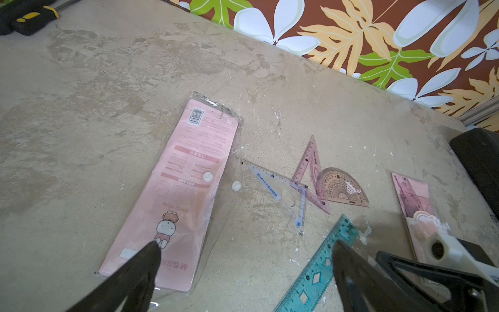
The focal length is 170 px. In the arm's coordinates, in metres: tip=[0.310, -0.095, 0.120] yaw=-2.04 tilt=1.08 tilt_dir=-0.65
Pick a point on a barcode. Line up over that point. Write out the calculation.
Barcode: pixel (196, 115)
Going straight down, the gripper lands at: (215, 263)
Offset right in the image ≈ -0.047 m
Offset up in the image ≈ 0.172 m
Image right, in the arm's axes = (cos(yaw), sin(yaw)) = (cos(-2.04), sin(-2.04)) = (-0.452, -0.892)
Image up, in the arm's axes = (-sin(yaw), cos(yaw)) = (0.892, -0.452)
Move = offset right * image right + offset up * image up = -0.047 * (-0.452, -0.892) + 0.172 * (0.892, -0.452) = (0.175, -0.036) m
New position = tip + move = (0.310, -0.095) + (0.175, -0.036) = (0.485, -0.131) m
Distance to move = sqrt(0.175^2 + (-0.036)^2) = 0.179 m
Lined up already (within 0.02 m)? 0.179 >= 0.02, so no
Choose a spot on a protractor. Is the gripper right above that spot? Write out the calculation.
Protractor: pixel (343, 190)
Going straight down, the gripper lands at: (215, 263)
Offset right in the image ≈ 0.196 m
Offset up in the image ≈ 0.098 m
Image right, in the arm's axes = (cos(yaw), sin(yaw)) = (cos(-2.04), sin(-2.04)) = (-0.452, -0.892)
Image up, in the arm's axes = (-sin(yaw), cos(yaw)) = (0.892, -0.452)
Move = offset right * image right + offset up * image up = 0.196 * (-0.452, -0.892) + 0.098 * (0.892, -0.452) = (-0.001, -0.219) m
New position = tip + move = (0.310, -0.095) + (-0.001, -0.219) = (0.309, -0.314) m
Distance to move = sqrt((-0.001)^2 + (-0.219)^2) = 0.219 m
Lined up (within 0.02 m)? 0.219 >= 0.02, so no
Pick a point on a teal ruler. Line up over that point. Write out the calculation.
Teal ruler: pixel (302, 298)
Going straight down, the gripper lands at: (215, 263)
Offset right in the image ≈ 0.098 m
Offset up in the image ≈ -0.030 m
Image right, in the arm's axes = (cos(yaw), sin(yaw)) = (cos(-2.04), sin(-2.04)) = (-0.452, -0.892)
Image up, in the arm's axes = (-sin(yaw), cos(yaw)) = (0.892, -0.452)
Move = offset right * image right + offset up * image up = 0.098 * (-0.452, -0.892) + (-0.030) * (0.892, -0.452) = (-0.071, -0.074) m
New position = tip + move = (0.310, -0.095) + (-0.071, -0.074) = (0.239, -0.169) m
Distance to move = sqrt((-0.071)^2 + (-0.074)^2) = 0.103 m
Lined up already (within 0.02 m)? 0.103 >= 0.02, so no
